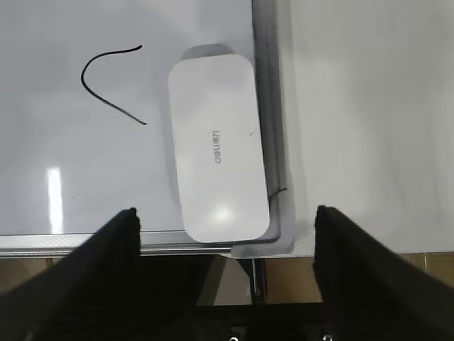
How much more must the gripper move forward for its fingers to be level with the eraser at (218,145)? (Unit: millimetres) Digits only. 117
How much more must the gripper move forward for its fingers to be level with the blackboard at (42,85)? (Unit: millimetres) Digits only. 188
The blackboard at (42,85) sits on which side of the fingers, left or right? left
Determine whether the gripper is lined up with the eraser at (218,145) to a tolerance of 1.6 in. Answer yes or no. Yes.
